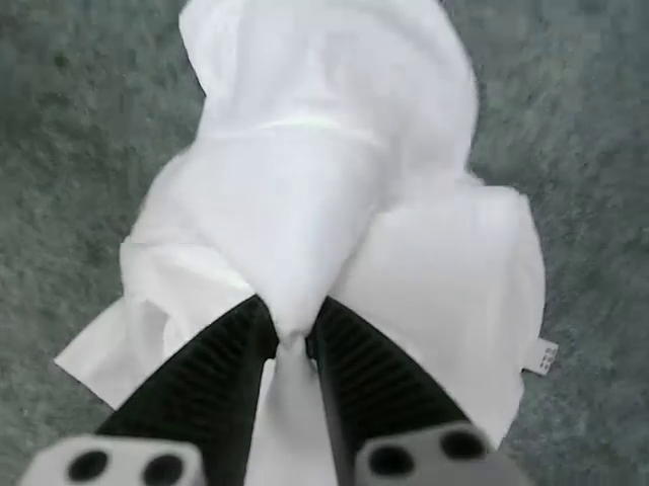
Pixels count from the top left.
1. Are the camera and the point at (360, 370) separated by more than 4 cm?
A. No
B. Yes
B.
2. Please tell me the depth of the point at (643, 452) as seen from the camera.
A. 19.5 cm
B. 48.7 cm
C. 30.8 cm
A.
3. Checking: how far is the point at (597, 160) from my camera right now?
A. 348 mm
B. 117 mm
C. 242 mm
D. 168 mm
D.
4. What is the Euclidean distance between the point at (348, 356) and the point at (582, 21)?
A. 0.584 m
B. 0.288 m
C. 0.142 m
C.
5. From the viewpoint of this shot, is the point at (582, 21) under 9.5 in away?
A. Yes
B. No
A.
